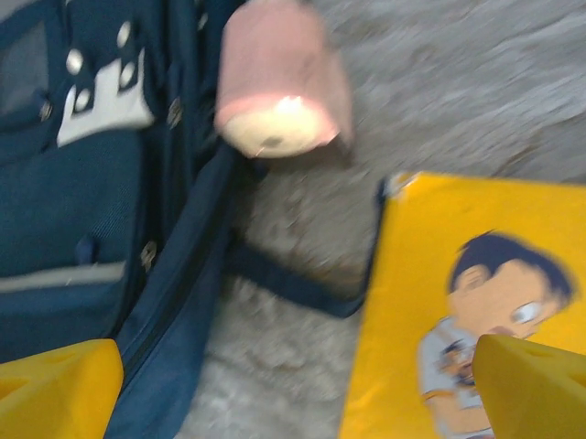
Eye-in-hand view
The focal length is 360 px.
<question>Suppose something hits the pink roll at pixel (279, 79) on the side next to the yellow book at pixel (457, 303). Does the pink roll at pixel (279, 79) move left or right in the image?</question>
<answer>left</answer>
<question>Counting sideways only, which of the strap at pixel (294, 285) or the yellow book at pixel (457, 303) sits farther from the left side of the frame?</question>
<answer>the yellow book</answer>
